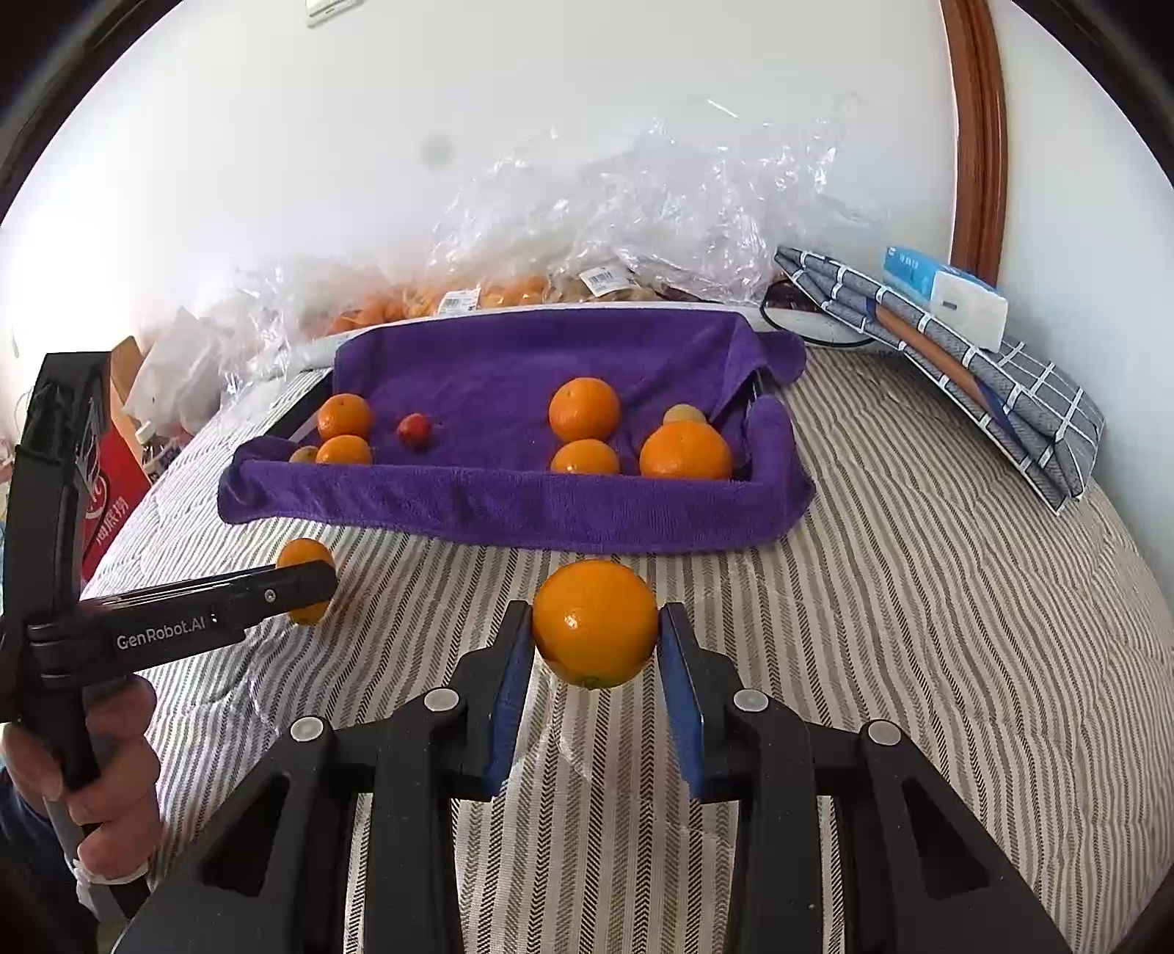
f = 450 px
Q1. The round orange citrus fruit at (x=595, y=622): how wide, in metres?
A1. 0.032 m.

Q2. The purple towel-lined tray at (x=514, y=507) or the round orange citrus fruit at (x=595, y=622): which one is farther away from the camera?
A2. The purple towel-lined tray.

